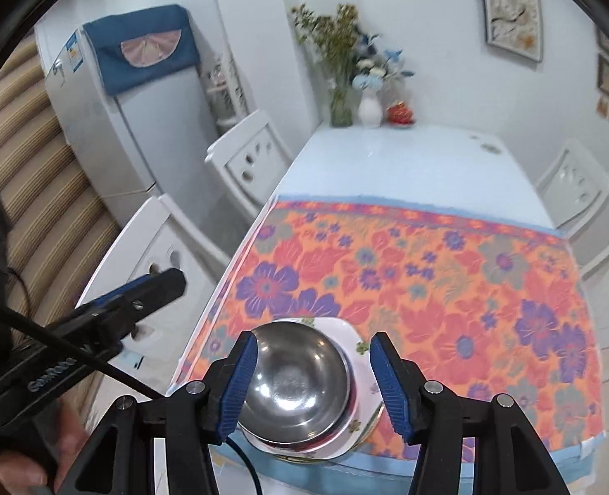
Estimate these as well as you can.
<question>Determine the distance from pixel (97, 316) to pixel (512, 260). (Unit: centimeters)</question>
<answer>57.9 centimeters</answer>
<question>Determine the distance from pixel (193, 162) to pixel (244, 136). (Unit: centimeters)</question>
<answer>51.9 centimeters</answer>
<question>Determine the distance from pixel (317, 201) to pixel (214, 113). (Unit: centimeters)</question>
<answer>92.0 centimeters</answer>
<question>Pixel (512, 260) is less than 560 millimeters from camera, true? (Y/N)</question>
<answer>Y</answer>
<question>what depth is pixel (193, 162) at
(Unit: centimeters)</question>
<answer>108.0 centimeters</answer>
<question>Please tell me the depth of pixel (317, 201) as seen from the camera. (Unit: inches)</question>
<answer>23.3 inches</answer>
